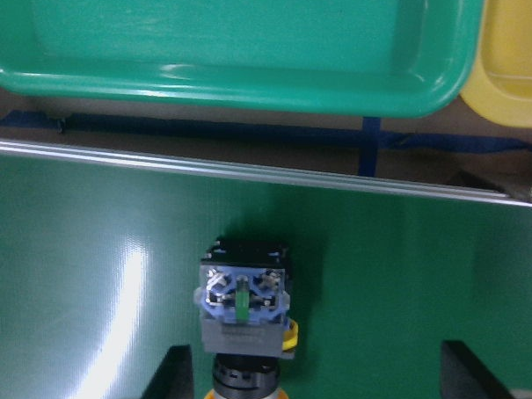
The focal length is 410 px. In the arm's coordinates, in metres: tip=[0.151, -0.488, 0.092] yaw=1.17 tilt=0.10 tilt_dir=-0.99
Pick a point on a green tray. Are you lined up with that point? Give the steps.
Green tray: at (362, 54)
Going straight down, the gripper lands at: (312, 320)
Error right in the image ≈ 0.028 m
Error up in the image ≈ 0.121 m
Image right, in the arm's axes = (cos(yaw), sin(yaw)) = (cos(1.17), sin(1.17)) = (0.390, 0.921)
Image up, in the arm's axes = (-sin(yaw), cos(yaw)) = (-0.921, 0.390)
Move = error right · image right + error up · image up = 0.028 · (0.390, 0.921) + 0.121 · (-0.921, 0.390) = (-0.101, 0.073) m
Goal = tip + move = (0.151, -0.488) + (-0.101, 0.073) = (0.050, -0.415) m
Distance to move = √((-0.101)² + 0.073²) = 0.125 m
Lined up (within 0.02 m)? 0.125 ≥ 0.02, so no
